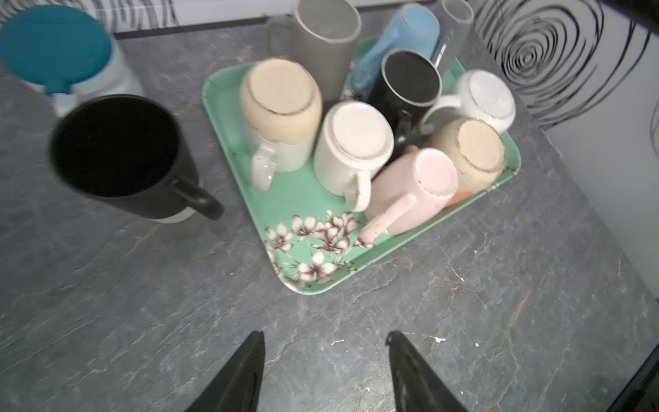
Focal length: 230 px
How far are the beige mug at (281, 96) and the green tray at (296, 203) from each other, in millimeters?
About 121mm.
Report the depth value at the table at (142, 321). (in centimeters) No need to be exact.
About 23cm.
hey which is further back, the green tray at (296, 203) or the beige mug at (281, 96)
The green tray.
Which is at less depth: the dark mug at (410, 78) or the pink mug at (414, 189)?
The pink mug.
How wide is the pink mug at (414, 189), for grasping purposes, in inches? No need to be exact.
About 3in.
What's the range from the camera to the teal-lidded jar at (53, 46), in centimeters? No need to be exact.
About 21cm.
